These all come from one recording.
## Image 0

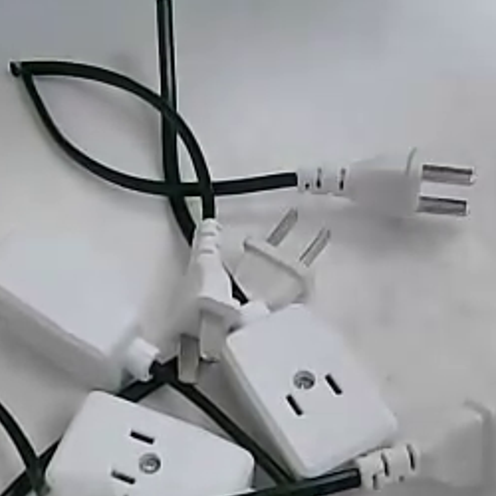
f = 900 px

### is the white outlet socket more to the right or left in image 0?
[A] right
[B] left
B

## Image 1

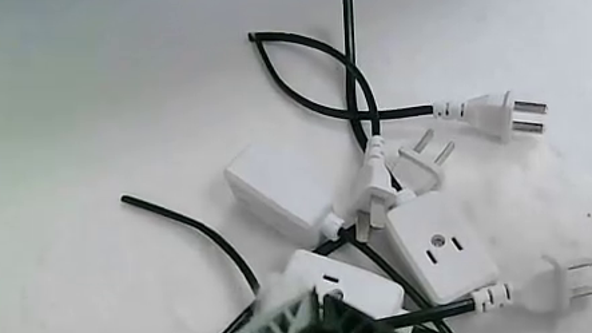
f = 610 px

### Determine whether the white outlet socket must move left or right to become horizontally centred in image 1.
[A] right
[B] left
B

